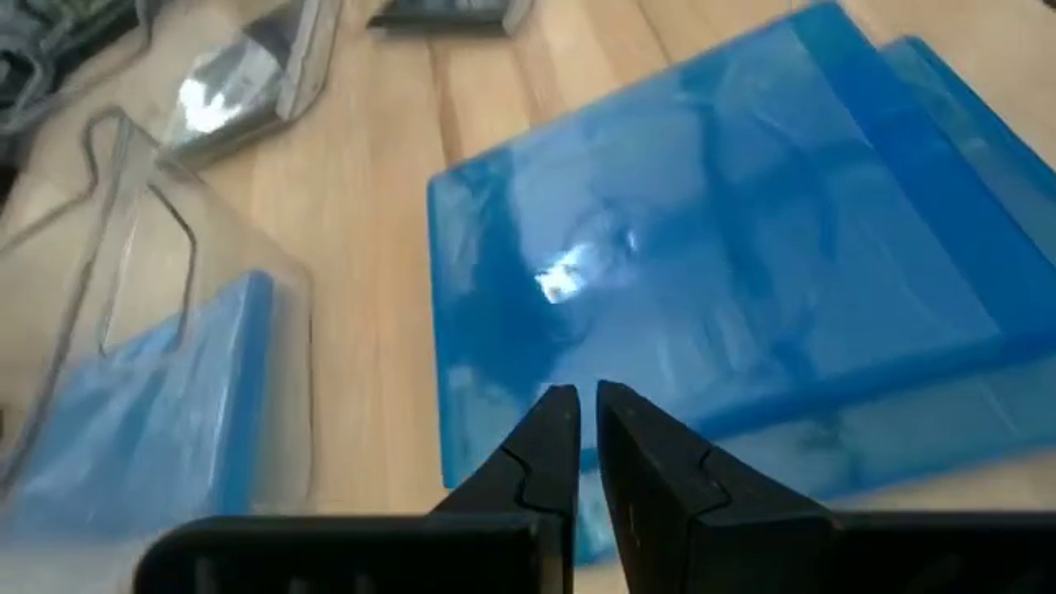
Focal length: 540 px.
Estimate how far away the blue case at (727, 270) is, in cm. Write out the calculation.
True size ≈ 16.7 cm
Opposite edges: (439, 401), (965, 163)
Apparent size = √((965 - 439)² + (401 - 163)²) = 577 px
Depth = focal length × true size / apparent size = 540 × 16.7 / 577 = 15.6 cm
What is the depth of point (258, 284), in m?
0.267
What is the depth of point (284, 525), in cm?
3.5
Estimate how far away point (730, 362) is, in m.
0.145
